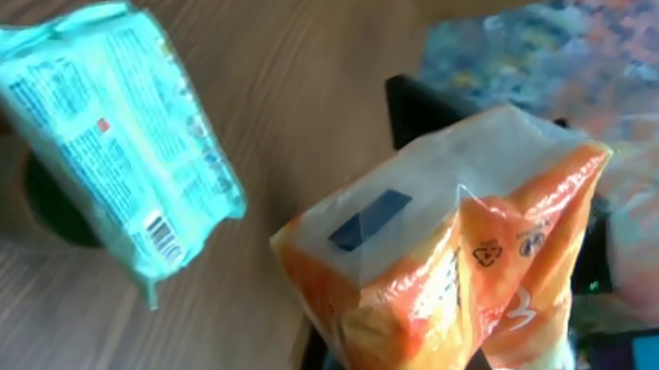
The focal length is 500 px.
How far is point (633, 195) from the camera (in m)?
1.034
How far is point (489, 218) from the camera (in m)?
0.084
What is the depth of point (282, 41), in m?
0.494
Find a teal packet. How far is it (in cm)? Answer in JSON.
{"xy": [85, 76], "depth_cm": 19.3}
